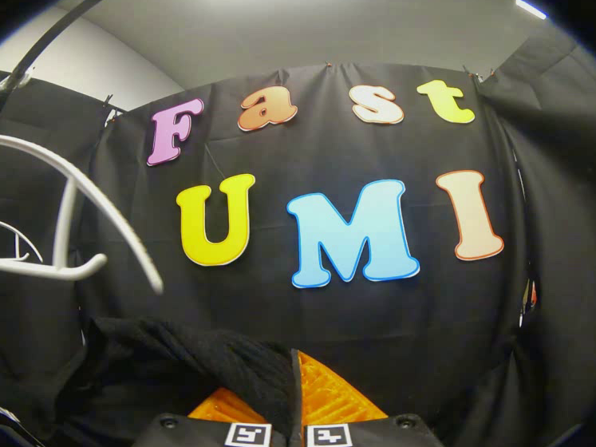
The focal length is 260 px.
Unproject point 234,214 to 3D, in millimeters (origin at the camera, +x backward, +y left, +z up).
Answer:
(-740, 188, 32)

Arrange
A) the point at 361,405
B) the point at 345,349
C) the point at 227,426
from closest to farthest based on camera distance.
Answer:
the point at 227,426 → the point at 361,405 → the point at 345,349

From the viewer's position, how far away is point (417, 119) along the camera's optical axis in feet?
2.368

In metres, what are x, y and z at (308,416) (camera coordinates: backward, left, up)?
(-0.071, -0.005, -0.083)

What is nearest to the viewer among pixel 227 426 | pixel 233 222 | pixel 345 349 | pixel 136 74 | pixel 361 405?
pixel 227 426

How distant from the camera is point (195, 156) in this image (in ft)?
2.785

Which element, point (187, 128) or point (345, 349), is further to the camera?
point (187, 128)

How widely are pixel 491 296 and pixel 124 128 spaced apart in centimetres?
156.5

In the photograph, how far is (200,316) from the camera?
25.02 inches

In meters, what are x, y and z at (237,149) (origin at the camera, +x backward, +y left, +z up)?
(-0.814, 0.201, 0.284)

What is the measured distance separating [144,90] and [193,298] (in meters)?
2.088

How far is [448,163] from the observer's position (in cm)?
65.1

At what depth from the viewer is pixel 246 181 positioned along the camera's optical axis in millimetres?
771

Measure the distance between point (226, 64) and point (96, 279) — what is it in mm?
2105

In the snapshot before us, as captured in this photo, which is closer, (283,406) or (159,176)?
(283,406)

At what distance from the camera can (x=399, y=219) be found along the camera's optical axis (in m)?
0.630

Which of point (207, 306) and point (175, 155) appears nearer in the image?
point (207, 306)

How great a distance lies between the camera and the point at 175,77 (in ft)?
6.084

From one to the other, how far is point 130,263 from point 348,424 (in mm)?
884

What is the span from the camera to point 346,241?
63.9cm

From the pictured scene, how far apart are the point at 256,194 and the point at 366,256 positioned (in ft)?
1.225

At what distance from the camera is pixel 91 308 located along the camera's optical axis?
681 mm

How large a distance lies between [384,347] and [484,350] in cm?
32.0
